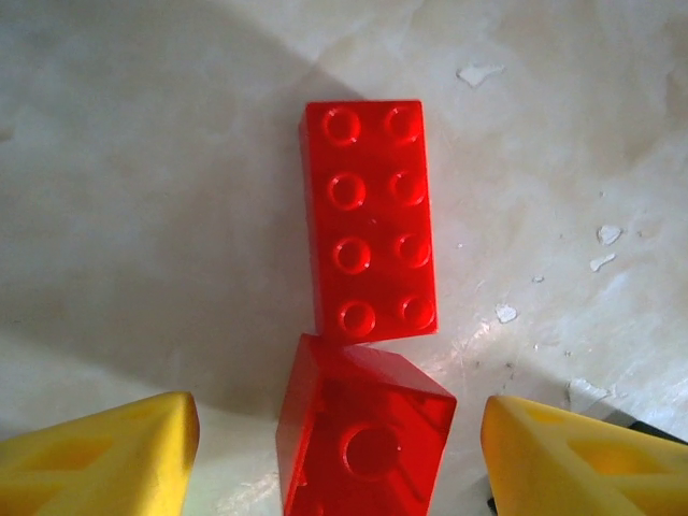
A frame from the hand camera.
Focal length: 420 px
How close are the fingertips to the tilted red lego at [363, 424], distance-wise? roughly 0.6cm
